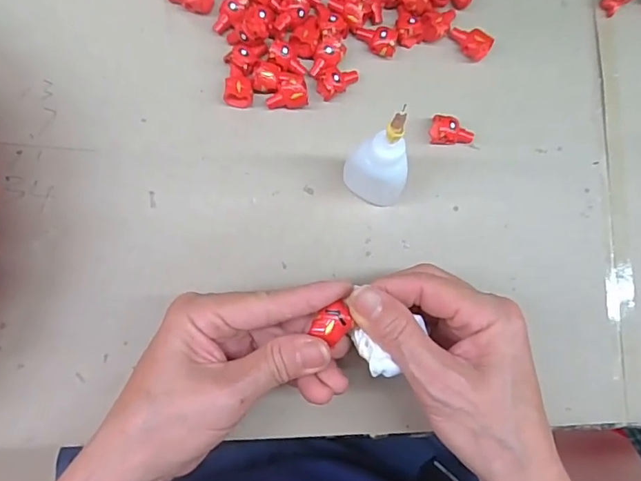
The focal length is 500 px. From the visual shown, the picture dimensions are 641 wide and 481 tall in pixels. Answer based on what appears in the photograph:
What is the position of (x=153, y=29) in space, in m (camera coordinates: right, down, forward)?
(-0.102, -0.129, 0.304)

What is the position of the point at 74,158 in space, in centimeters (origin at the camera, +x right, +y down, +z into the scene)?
(-14.3, -4.8, 29.1)

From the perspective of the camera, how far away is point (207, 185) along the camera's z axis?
0.965 ft

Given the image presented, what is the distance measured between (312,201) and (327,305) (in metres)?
0.079

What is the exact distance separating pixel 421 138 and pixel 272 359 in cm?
16.6

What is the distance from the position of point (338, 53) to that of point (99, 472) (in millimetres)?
253

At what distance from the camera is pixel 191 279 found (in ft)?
0.935

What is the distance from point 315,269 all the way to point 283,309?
6.2cm

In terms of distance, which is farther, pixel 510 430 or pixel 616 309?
pixel 616 309

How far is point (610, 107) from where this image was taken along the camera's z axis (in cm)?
32.3

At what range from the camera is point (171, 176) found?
29.3cm

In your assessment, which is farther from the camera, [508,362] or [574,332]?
[574,332]

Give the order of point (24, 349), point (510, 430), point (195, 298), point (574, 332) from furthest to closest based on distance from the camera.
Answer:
1. point (574, 332)
2. point (24, 349)
3. point (195, 298)
4. point (510, 430)

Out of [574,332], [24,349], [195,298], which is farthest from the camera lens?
[574,332]

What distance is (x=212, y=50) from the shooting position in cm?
30.5

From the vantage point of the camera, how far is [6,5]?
0.297m

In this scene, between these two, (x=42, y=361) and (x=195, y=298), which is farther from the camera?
(x=42, y=361)

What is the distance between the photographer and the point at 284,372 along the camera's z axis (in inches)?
9.25

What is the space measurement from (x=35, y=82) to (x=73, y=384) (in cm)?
17.5

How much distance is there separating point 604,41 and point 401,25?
0.462 feet

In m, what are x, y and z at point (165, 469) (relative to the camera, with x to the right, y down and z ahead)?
(-0.068, 0.101, 0.220)

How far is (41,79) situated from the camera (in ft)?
0.961

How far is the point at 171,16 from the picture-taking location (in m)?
0.306
